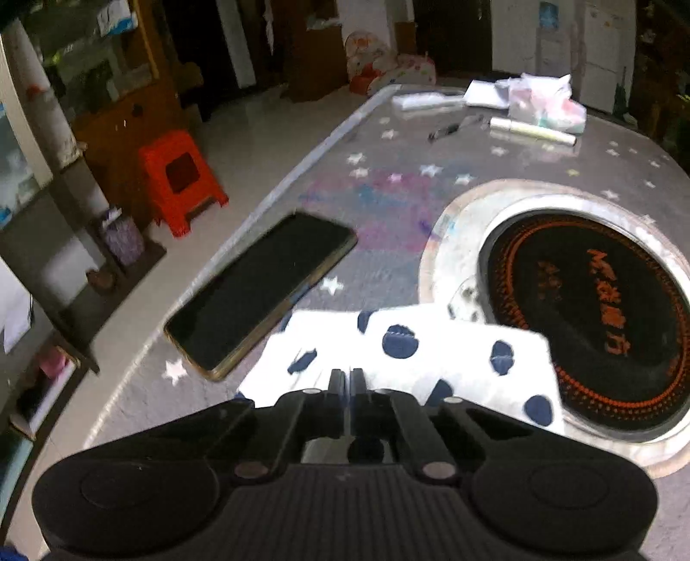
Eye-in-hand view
Q: Tell me how far into the scene the black phone seen at (259, 294) sits, measured from the camera. Use feet. Reply in plain English.
A: I'd estimate 0.7 feet.
Q: Say the depth of the plastic bag seen at (544, 104). Use feet. Reply in plain English.
A: Approximately 1.2 feet.
Q: Please tell me the depth of the red stool seen at (181, 181) as seen from the camera. Use feet. Reply in plain English.
A: 4.7 feet or so.
Q: Could you estimate how far the spot at (113, 315) is from the camera? Use feet. Reply in plain English.
A: It's roughly 4.0 feet from the lens.
Q: From this vantage point, how far off is the spot at (351, 88)? Use feet. Reply in plain English.
A: Roughly 9.9 feet from the viewpoint.
Q: What distance is the spot at (489, 52) from the camera at? Use feet. Reply in plain English.
A: Approximately 9.6 feet.
Q: What's the straight distance from the spot at (113, 315) over to the plastic bag seen at (544, 104)? Use feet. Reply in plain English.
A: Just about 5.5 feet.
